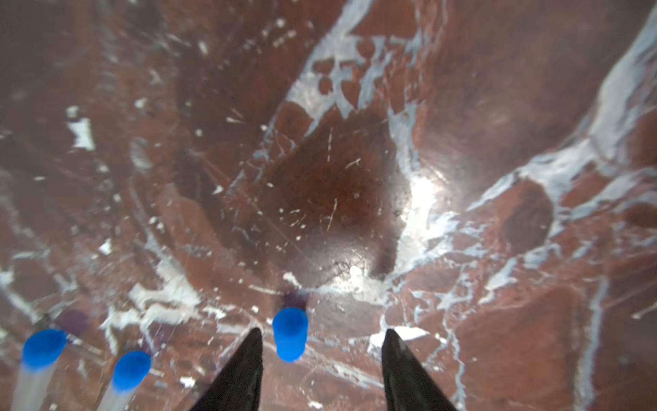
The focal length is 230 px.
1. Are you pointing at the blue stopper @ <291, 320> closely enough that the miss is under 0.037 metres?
Yes
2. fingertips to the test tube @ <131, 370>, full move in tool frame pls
Left: 0.108 metres, down: 0.047 metres and forward: 0.015 metres
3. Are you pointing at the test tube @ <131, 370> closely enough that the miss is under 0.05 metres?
No
